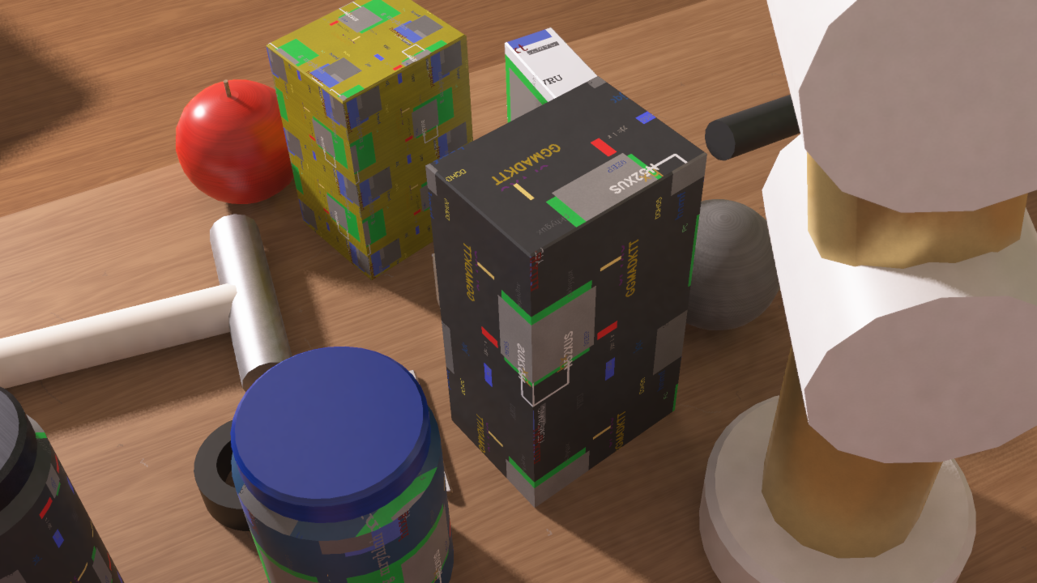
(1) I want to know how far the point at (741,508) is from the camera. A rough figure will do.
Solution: 51cm
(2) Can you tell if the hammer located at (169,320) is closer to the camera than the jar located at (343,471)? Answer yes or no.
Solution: no
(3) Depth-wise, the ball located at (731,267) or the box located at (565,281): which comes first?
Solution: the box
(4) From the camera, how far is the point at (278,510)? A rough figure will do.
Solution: 43cm
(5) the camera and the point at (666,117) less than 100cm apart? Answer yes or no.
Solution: yes
